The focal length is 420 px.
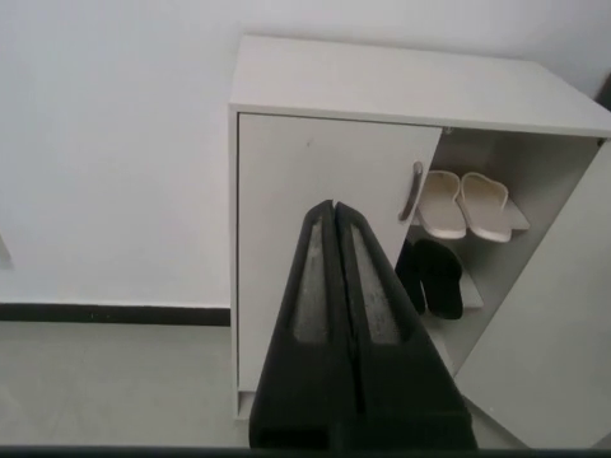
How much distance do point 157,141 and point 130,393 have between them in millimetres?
620

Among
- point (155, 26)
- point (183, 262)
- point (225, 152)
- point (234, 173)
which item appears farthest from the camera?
point (183, 262)

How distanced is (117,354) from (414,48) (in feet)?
3.236

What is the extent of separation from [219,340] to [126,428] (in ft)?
0.978

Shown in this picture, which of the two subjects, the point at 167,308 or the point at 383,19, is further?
the point at 167,308

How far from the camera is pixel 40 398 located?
970mm

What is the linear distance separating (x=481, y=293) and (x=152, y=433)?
0.796 meters

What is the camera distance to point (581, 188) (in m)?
0.595

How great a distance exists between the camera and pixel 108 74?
0.711 meters

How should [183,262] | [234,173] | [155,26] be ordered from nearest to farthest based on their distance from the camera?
[234,173] → [155,26] → [183,262]

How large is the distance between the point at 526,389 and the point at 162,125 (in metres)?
0.866

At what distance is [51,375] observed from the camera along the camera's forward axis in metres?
1.009

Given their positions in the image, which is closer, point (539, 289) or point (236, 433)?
point (539, 289)

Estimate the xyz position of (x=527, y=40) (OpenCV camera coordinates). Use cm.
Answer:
(38.5, -32.8, 72.8)

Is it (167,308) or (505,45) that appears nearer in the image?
(505,45)

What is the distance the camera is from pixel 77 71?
0.705 m

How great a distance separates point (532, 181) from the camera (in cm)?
71.9

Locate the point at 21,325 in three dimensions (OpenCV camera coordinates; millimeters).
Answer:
(-762, 257, 1094)

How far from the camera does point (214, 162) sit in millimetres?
832

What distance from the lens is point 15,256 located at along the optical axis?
0.960 meters

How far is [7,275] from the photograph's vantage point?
0.998 metres

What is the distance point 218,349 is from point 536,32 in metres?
0.990

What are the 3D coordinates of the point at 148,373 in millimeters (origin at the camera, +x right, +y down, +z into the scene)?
(-398, 365, 1039)
